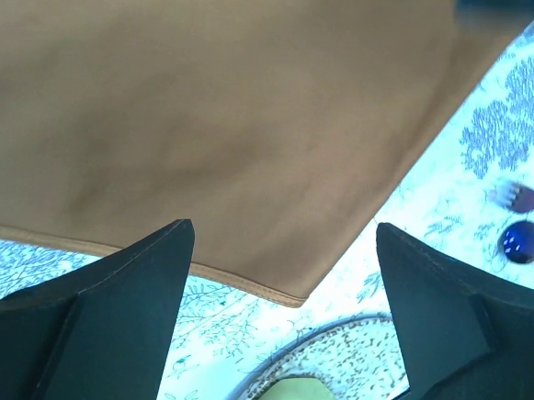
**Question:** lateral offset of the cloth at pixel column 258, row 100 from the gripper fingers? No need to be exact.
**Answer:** left 15 mm

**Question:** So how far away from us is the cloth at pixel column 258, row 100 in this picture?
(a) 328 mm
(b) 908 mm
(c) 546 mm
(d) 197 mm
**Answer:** d

